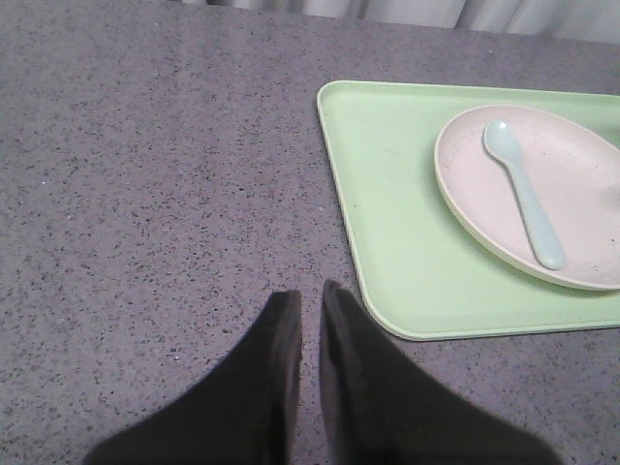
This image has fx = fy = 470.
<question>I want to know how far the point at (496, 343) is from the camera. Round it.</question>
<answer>Roughly 32 cm.</answer>
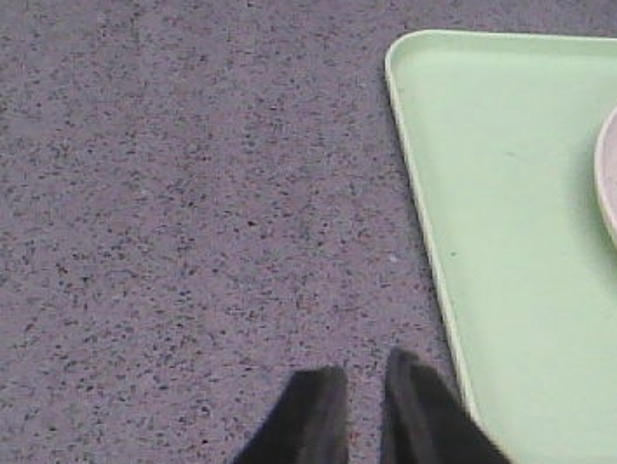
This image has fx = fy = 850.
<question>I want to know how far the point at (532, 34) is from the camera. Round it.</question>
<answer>Roughly 50 cm.</answer>
